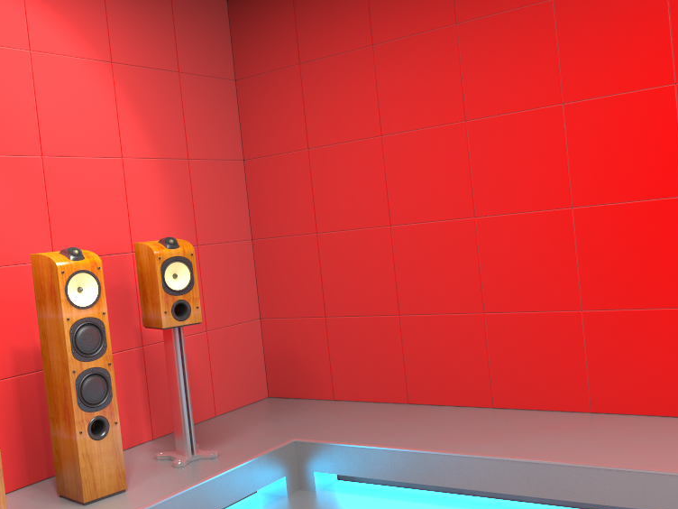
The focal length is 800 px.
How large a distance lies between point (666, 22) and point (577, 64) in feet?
1.36

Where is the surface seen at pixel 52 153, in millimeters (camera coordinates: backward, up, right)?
(-3788, 484, -1376)

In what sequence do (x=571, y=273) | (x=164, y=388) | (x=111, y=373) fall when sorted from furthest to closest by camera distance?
1. (x=164, y=388)
2. (x=571, y=273)
3. (x=111, y=373)

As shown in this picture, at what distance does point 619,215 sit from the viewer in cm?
379

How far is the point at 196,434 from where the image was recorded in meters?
4.24

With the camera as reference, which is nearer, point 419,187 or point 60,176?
point 60,176

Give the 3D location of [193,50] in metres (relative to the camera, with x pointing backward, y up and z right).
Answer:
(-4.67, 1.20, -0.86)

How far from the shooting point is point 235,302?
4.83m

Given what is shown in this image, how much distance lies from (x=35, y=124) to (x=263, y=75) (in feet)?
5.14

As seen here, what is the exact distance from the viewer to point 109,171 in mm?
4076

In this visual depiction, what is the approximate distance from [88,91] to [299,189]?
136cm

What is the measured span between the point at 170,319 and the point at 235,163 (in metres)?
1.55

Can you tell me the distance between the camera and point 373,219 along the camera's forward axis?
4.51 meters

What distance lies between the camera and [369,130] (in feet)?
14.7

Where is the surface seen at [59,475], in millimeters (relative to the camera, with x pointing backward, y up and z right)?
(-3321, -932, -1179)

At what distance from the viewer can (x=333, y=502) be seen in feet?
12.2

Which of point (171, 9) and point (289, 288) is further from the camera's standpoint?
point (289, 288)

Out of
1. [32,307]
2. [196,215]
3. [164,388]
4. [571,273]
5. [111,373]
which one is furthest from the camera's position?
[196,215]

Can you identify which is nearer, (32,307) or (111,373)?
(111,373)

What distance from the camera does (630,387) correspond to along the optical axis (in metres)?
3.83

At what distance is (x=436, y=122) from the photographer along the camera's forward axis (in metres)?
4.26

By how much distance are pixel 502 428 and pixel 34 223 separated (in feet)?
7.88

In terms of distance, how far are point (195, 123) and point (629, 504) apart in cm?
302
